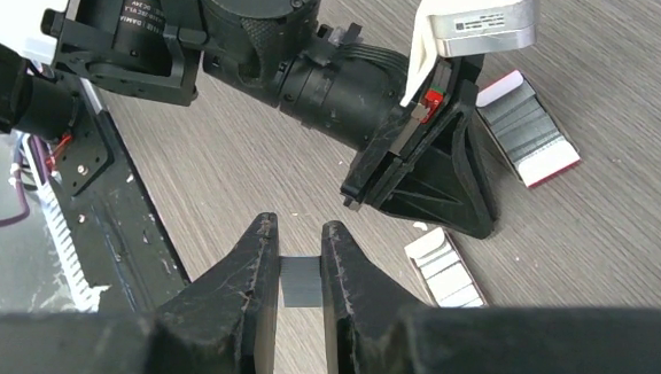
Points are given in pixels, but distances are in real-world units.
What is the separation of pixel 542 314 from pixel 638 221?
0.315m

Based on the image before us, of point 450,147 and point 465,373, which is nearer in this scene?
point 465,373

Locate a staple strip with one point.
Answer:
[300, 281]

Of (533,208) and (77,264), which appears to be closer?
(533,208)

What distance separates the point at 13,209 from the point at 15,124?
13.4 centimetres

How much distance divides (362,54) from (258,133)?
0.193 m

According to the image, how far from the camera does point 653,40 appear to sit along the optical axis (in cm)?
31.6

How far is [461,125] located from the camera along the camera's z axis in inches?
9.92

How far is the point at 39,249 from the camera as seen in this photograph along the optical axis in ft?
1.765

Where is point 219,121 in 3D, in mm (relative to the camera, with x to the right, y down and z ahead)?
(-105, -63, 464)

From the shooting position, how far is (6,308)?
1.785ft

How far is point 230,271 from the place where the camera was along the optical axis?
0.326 feet

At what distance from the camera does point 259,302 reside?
8.5 centimetres

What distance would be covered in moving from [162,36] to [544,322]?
261 mm

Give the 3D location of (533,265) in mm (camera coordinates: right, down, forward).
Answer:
(128, 50, 322)

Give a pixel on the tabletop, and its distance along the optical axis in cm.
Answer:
(634, 2), 32.5 cm

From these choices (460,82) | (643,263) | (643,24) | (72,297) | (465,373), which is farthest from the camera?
(72,297)

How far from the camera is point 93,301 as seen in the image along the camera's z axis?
48.4 centimetres

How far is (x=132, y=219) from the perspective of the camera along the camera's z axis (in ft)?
1.601
